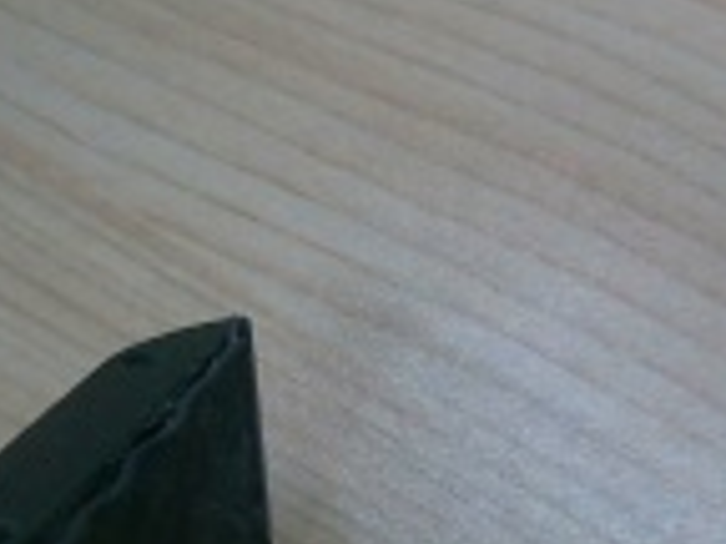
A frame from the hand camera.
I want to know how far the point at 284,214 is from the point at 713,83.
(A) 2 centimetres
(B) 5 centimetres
(B)
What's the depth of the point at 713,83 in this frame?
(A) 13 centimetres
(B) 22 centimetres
(A)
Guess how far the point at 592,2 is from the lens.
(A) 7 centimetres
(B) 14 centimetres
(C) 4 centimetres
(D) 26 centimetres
(B)
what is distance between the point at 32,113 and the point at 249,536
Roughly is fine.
6 centimetres
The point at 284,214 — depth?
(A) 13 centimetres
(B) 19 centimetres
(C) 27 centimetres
(A)
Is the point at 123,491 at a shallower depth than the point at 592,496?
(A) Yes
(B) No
(A)
